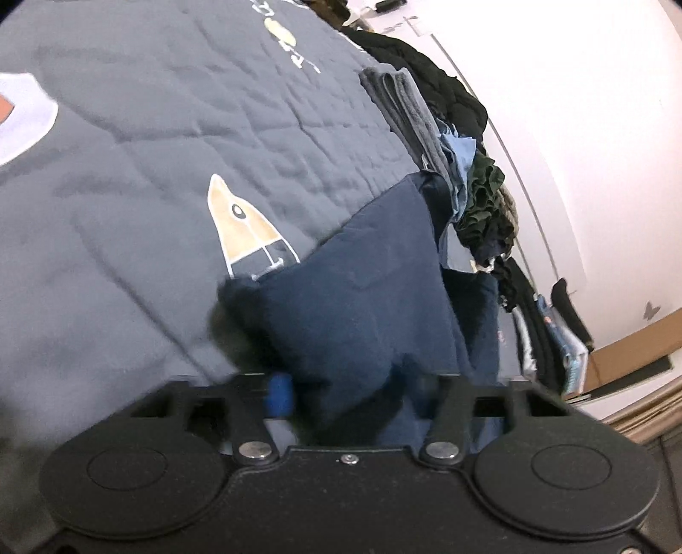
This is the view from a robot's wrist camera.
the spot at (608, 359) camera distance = 151.8 centimeters
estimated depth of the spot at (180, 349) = 10.4 centimeters
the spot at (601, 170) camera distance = 128.7 centimeters
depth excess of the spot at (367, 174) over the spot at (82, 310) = 26.7 centimeters
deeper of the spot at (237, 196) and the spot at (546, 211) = The spot at (546, 211)
